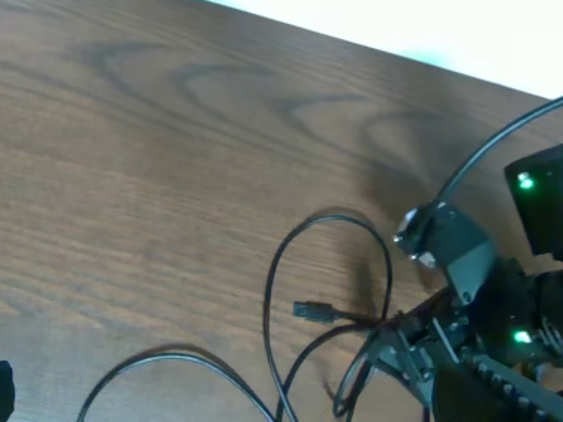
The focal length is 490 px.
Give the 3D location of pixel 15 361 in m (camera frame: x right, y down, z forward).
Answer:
(-0.219, 0.124, 0.378)

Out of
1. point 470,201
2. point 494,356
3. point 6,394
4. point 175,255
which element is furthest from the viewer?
point 470,201

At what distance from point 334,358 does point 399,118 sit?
27.2 cm

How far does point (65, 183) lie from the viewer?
424mm

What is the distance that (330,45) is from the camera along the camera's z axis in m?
0.56

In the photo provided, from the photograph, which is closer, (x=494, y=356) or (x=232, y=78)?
(x=494, y=356)

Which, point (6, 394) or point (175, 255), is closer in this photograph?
point (6, 394)

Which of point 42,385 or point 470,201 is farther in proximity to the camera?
point 470,201

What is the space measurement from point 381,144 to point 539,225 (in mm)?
261

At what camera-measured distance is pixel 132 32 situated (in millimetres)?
481

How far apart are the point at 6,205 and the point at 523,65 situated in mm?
568

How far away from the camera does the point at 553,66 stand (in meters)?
0.58

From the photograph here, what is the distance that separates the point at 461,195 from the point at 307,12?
0.26m

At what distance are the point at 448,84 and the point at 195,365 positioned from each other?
1.410 feet

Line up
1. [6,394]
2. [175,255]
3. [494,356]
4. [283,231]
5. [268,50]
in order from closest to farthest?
[6,394]
[494,356]
[175,255]
[283,231]
[268,50]

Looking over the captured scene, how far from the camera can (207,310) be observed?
1.443ft

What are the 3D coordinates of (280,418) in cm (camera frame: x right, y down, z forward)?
(-0.2, 18.7, 43.9)

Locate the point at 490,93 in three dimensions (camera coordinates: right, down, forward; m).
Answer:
(0.248, -0.141, 0.614)

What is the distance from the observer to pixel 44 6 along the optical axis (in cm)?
45.6

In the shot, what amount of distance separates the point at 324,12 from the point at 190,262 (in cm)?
30.1

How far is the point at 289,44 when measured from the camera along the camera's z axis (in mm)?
538

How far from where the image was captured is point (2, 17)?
17.32 inches

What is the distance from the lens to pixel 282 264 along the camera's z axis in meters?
0.47
